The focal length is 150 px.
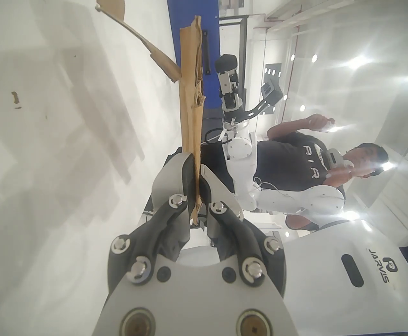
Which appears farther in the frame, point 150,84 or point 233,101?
point 233,101

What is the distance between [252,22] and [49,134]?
7.790 m

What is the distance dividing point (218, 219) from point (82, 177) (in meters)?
0.142

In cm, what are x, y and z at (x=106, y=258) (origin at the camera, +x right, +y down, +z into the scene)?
(-11.5, 10.7, 16.9)

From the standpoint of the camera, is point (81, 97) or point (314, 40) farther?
point (314, 40)

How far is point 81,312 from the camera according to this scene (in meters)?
0.129

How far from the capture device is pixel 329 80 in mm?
4702

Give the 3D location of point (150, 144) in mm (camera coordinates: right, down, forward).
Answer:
(-106, -47, 303)

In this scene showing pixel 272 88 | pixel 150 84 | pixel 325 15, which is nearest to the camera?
pixel 150 84

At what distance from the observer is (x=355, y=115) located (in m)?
4.108

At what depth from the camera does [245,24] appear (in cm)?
137.4

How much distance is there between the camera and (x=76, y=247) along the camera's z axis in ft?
0.434

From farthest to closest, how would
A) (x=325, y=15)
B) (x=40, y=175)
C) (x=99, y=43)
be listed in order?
(x=325, y=15), (x=99, y=43), (x=40, y=175)

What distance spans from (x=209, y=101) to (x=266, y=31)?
7285 millimetres

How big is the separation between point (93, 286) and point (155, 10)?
527mm

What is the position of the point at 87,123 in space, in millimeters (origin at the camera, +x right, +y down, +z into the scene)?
(-122, -46, 150)

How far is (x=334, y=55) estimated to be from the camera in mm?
4436

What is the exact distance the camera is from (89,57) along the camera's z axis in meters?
0.152

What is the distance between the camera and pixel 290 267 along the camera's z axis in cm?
39.5

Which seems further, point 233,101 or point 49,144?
point 233,101

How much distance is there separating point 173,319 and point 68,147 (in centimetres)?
15.6

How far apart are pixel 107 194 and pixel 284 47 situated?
7943 millimetres

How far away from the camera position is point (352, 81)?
4066mm
